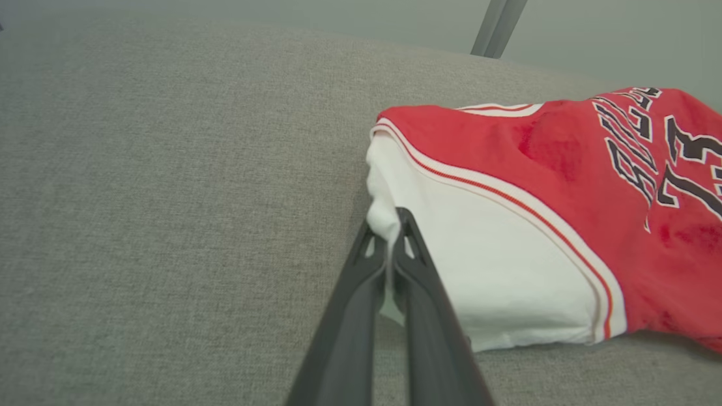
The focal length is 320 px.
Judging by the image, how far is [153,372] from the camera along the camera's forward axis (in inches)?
5.25

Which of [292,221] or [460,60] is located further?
[460,60]

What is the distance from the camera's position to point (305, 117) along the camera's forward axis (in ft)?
0.779

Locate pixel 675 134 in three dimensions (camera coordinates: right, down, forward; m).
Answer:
(0.259, -0.057, 0.242)

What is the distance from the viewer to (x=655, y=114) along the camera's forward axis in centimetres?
23.9

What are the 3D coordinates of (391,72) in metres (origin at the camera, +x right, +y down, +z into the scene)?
(0.030, -0.125, 0.301)

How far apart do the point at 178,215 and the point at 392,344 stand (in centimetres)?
13.1

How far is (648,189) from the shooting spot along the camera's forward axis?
0.616 ft

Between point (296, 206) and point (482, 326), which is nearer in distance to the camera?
point (482, 326)

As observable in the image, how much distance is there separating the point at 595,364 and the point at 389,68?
27.8 centimetres

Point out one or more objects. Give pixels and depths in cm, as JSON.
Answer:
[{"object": "white sleeve", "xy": [479, 263], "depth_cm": 13.3}]

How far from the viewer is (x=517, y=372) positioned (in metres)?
0.150

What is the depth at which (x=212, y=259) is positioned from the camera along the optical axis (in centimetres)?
16.3

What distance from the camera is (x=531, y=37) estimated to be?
639 mm

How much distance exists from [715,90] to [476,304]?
3.502 ft

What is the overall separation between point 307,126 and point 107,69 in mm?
171

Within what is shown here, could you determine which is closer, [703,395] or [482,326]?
[482,326]

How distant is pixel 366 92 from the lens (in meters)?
0.269
